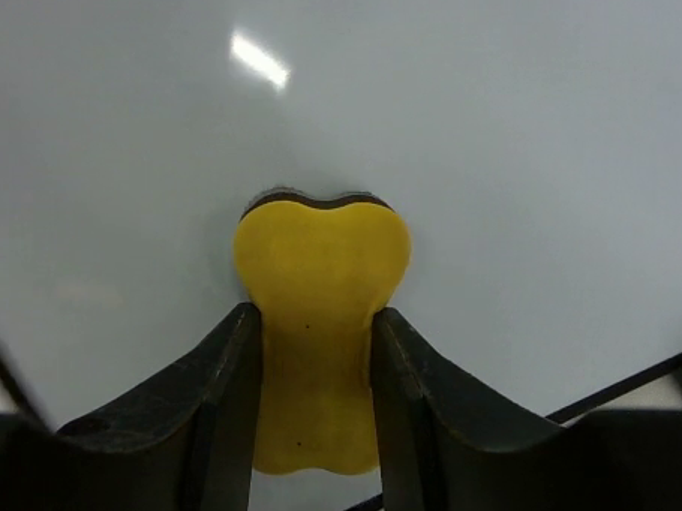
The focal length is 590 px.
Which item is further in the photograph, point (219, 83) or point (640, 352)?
point (640, 352)

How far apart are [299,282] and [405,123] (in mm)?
52

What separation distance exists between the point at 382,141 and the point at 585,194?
0.06 m

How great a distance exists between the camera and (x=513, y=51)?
147 millimetres

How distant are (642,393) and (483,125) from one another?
0.11 m

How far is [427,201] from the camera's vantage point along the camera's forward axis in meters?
0.16

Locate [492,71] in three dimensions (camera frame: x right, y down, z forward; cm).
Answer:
(3.8, -4.6, 14.8)

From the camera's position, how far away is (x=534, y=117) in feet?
0.50

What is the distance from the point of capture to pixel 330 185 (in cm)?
15.7

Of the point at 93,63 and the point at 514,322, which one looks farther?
the point at 514,322

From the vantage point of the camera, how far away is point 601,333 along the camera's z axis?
180mm

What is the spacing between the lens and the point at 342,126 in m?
0.15

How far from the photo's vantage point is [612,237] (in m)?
0.17

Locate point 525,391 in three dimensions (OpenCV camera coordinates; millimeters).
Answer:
(56, 41, 183)

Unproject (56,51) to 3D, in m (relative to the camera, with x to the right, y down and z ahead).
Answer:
(-0.069, -0.049, 0.137)

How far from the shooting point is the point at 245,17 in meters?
0.14

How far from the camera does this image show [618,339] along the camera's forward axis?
182mm

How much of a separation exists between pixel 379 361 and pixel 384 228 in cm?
2.9

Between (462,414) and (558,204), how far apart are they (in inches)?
3.93

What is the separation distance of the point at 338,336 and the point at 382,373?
17 mm

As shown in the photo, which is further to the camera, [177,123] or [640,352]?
[640,352]
